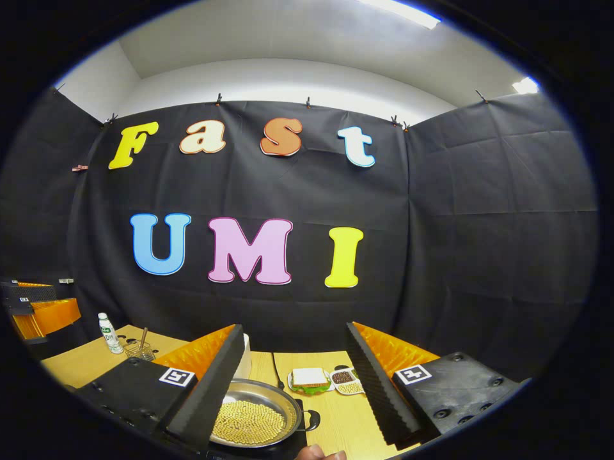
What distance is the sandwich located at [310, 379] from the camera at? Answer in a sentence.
Looking through the camera, the sandwich located at [310, 379] is about 468 millimetres away.
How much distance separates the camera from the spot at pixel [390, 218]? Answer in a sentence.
Along the camera's viewing axis, the spot at pixel [390, 218] is 1006 millimetres out.
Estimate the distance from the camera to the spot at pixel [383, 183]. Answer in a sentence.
Looking through the camera, the spot at pixel [383, 183] is about 1020 millimetres away.
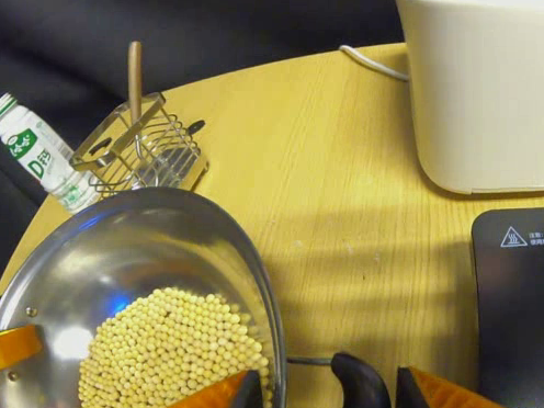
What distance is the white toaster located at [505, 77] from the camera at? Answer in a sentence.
Looking through the camera, the white toaster located at [505, 77] is about 142 millimetres away.
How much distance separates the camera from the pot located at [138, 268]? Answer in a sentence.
Along the camera's viewing axis, the pot located at [138, 268] is 241 millimetres out.
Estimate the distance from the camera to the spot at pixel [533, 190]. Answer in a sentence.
Looking through the camera, the spot at pixel [533, 190] is about 197 millimetres away.
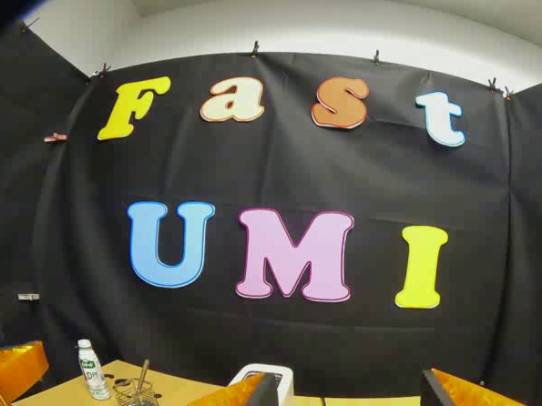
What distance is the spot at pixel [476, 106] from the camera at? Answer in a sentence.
Looking through the camera, the spot at pixel [476, 106] is about 983 millimetres away.
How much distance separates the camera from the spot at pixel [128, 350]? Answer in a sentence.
Along the camera's viewing axis, the spot at pixel [128, 350] is 904 millimetres out.
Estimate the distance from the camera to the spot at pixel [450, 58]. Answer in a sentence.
Looking through the camera, the spot at pixel [450, 58] is about 1120 millimetres away.
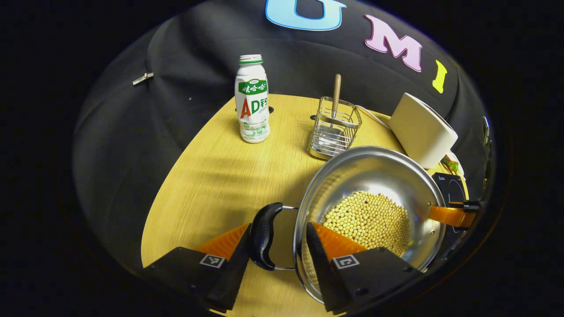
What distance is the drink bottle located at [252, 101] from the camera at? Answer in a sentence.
Looking through the camera, the drink bottle located at [252, 101] is about 203 millimetres away.
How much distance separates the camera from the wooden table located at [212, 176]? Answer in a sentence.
Along the camera's viewing axis, the wooden table located at [212, 176] is 216 millimetres out.
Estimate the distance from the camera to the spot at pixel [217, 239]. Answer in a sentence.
Looking through the camera, the spot at pixel [217, 239] is about 96 millimetres away.
